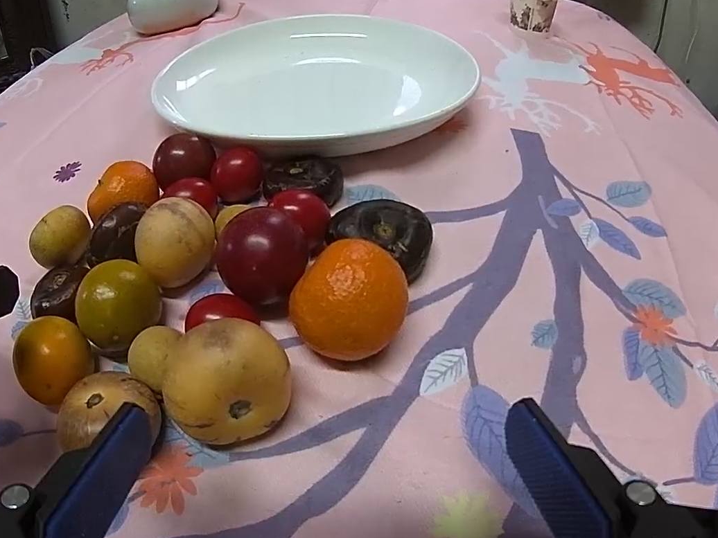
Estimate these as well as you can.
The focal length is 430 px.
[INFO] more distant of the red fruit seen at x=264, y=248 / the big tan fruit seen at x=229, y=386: red fruit
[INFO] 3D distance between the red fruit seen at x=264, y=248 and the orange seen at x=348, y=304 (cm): 4
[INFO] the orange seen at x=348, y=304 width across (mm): 40
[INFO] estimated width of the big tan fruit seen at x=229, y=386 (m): 0.04
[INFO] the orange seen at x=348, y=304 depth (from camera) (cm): 15
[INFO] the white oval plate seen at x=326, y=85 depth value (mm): 324
